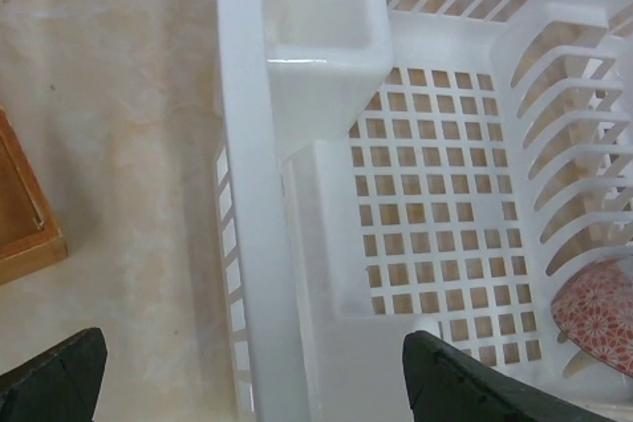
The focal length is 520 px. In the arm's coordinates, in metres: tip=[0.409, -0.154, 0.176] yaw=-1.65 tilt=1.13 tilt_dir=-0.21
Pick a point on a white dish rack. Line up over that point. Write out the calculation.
White dish rack: pixel (449, 145)
Spot straight below the gripper: (249, 346)
Error right in the picture ≈ 0.179 m
Error up in the picture ≈ 0.160 m
Picture right, in the arm's axes = (cos(yaw), sin(yaw)) = (cos(-1.65), sin(-1.65)) = (-0.079, -0.997)
Picture up, in the arm's axes = (-sin(yaw), cos(yaw)) = (0.997, -0.079)
Move = error right × picture right + error up × picture up = 0.179 × (-0.079, -0.997) + 0.160 × (0.997, -0.079) = (0.145, -0.191) m
New position = tip + move = (0.409, -0.154) + (0.145, -0.191) = (0.554, -0.345) m
Distance to move = √(0.145² + (-0.191)²) = 0.240 m
Lined up before the move (within 0.02 m)? 0.240 ≥ 0.02, so no
